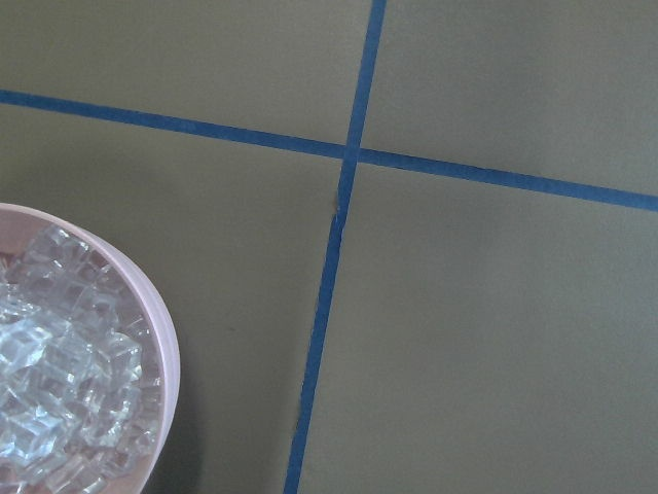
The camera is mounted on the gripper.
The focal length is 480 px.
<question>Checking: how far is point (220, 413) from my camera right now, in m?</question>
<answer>0.345</answer>
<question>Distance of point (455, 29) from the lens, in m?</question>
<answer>0.336</answer>
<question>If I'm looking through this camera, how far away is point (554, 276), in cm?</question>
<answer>33.1</answer>
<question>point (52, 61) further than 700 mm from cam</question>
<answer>no</answer>
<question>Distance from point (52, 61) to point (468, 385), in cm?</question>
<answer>38.6</answer>
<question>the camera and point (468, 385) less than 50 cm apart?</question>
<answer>yes</answer>
